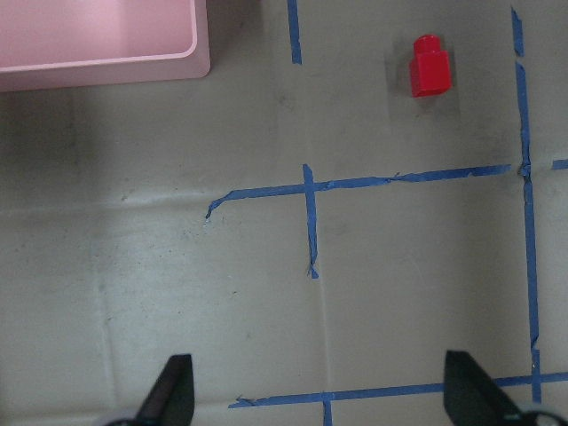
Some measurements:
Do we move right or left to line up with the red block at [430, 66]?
Right
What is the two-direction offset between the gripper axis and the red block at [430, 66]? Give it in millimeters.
133 mm to the right, then 176 mm up
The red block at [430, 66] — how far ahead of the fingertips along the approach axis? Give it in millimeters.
276 mm
